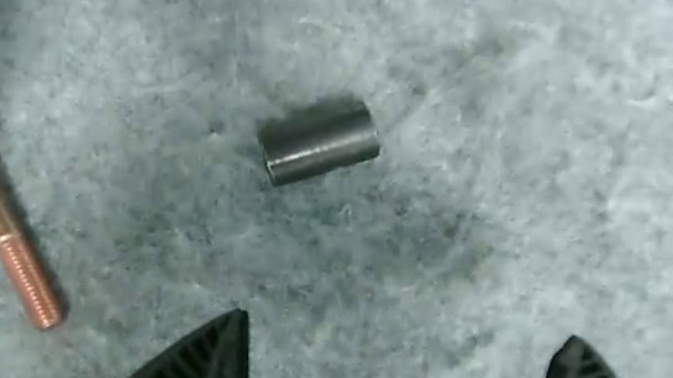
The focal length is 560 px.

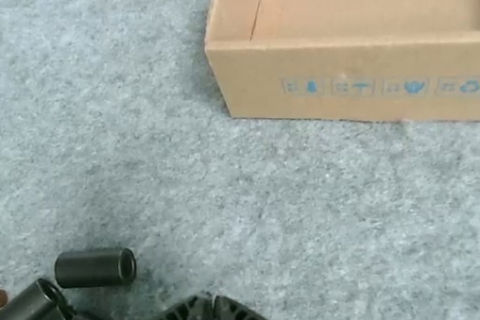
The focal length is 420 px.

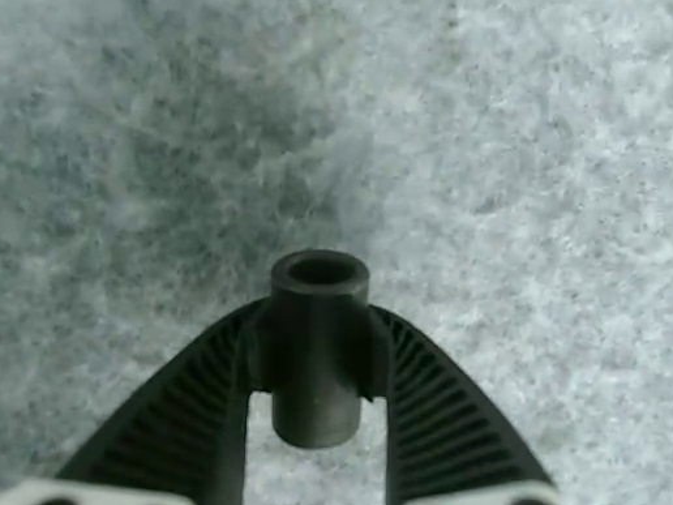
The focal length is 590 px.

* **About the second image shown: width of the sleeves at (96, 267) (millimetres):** 17
